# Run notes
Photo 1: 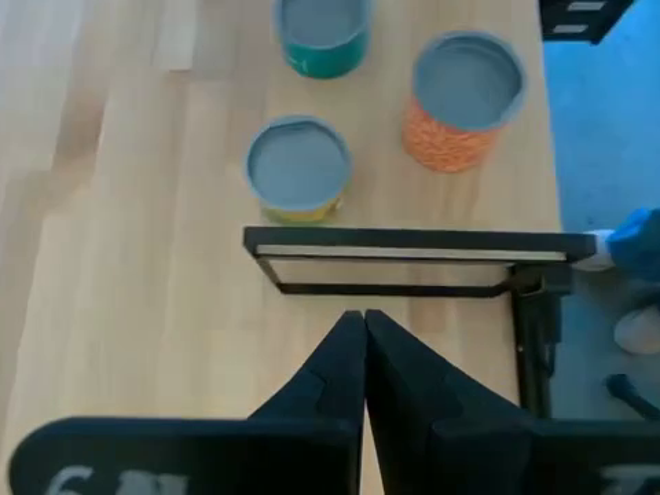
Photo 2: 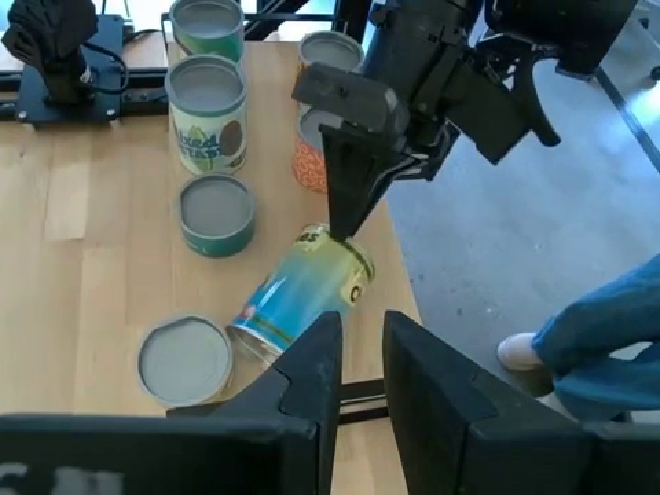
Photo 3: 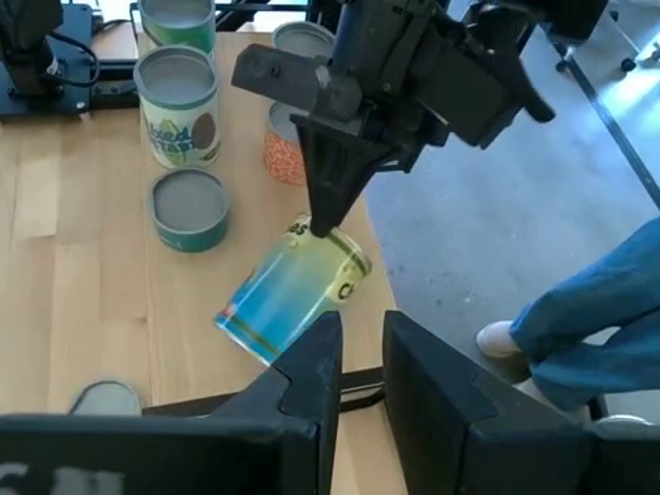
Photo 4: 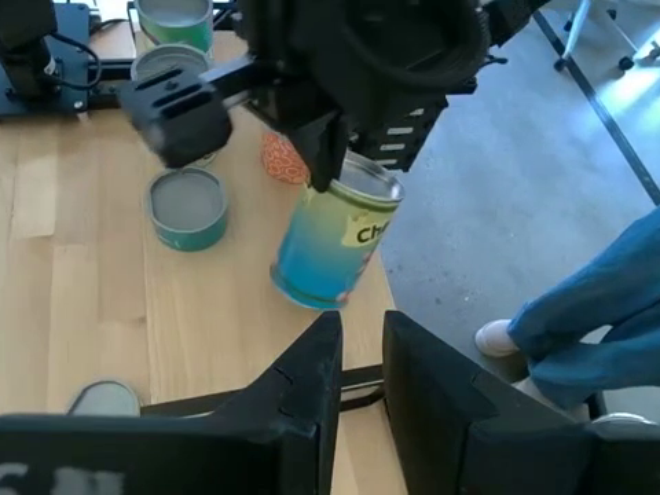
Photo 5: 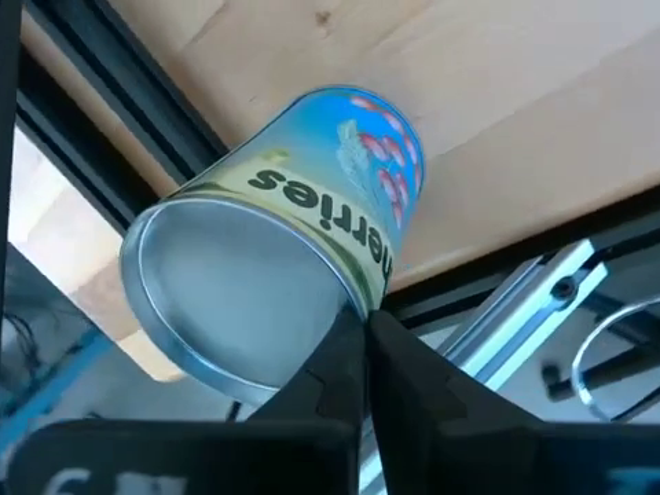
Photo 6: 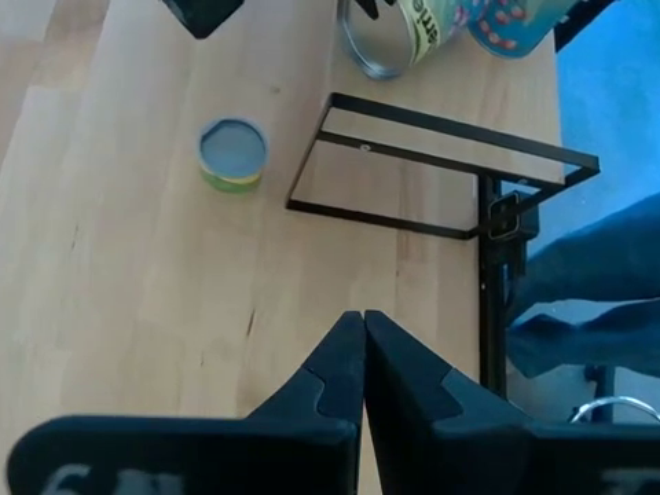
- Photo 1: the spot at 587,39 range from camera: 65.9 centimetres
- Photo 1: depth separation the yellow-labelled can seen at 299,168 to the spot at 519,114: 4.2 centimetres
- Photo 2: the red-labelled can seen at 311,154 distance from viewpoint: 38.4 centimetres
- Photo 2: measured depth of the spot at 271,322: 29.5 centimetres
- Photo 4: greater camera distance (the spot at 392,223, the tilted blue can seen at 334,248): the spot at 392,223
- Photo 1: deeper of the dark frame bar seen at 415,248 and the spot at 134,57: the spot at 134,57
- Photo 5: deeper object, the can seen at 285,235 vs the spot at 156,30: the spot at 156,30
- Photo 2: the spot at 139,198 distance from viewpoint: 55.8 centimetres
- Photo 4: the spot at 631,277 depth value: 86.8 centimetres
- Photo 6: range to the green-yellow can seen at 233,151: 41.9 centimetres
